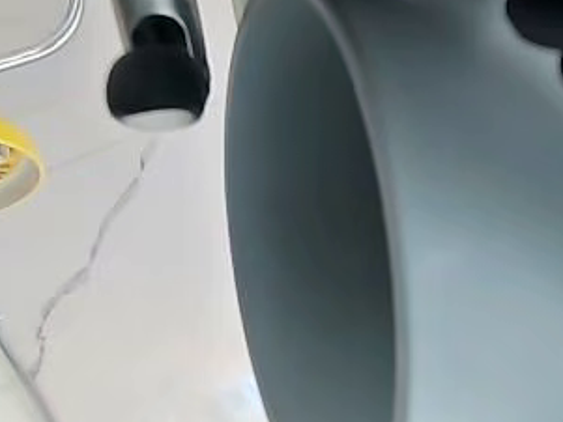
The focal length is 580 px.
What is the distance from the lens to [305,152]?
0.147 metres

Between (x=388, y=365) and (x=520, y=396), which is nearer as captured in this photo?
(x=520, y=396)

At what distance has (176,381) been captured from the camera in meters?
0.789

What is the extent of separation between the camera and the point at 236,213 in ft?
0.519

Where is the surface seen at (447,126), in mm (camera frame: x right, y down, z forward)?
(23, -12, 80)

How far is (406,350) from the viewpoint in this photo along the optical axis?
0.254ft

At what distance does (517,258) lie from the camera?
0.079 meters

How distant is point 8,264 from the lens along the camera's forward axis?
789mm

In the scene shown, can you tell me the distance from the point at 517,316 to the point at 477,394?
0.012m

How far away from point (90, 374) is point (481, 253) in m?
0.762

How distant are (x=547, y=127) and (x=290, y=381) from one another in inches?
3.54

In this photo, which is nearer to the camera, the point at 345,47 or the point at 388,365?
the point at 345,47

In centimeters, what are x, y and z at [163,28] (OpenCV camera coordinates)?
(-2.4, -3.7, 12.4)

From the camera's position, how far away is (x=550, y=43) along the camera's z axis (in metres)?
0.065

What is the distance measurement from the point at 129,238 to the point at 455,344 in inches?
31.30

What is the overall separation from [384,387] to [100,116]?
0.831 m

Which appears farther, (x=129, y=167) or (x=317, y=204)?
(x=129, y=167)

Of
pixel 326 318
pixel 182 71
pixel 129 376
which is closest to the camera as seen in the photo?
pixel 182 71

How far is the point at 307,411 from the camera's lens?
0.137 meters

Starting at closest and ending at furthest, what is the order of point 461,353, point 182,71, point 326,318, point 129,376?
point 461,353, point 182,71, point 326,318, point 129,376

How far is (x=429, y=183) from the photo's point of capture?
0.078 metres

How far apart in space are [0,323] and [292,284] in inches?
27.81

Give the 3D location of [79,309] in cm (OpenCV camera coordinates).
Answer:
(-25.2, 12.5, 79.1)
